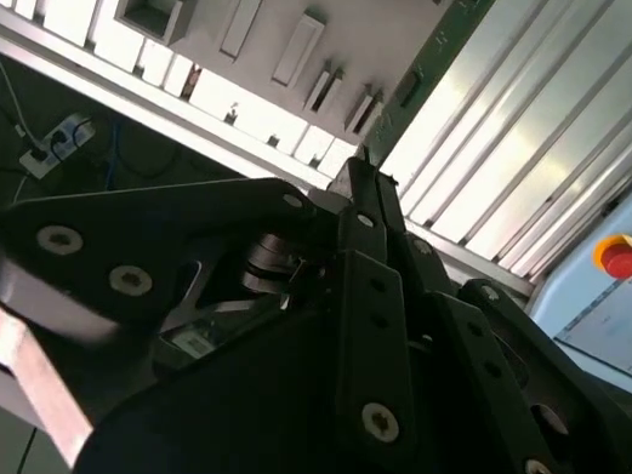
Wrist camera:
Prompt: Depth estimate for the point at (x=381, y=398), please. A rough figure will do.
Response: 7 cm

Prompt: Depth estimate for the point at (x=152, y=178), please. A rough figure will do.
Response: 136 cm

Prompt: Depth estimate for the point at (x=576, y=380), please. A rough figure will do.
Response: 10 cm

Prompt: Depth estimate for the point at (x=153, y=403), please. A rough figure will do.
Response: 6 cm

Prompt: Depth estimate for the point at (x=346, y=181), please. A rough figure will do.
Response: 16 cm

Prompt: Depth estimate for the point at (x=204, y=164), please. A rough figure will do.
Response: 132 cm

